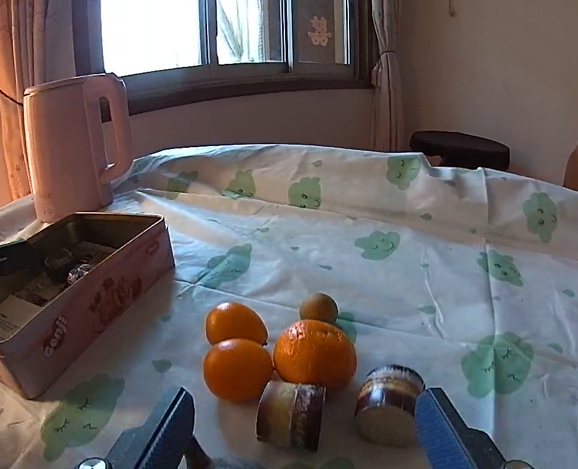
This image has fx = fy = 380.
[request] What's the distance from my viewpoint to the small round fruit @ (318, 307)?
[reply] 9.5 inches
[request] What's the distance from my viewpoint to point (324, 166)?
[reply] 18.5 inches
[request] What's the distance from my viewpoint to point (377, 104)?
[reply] 90.0 inches
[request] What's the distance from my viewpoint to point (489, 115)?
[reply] 82.9 inches
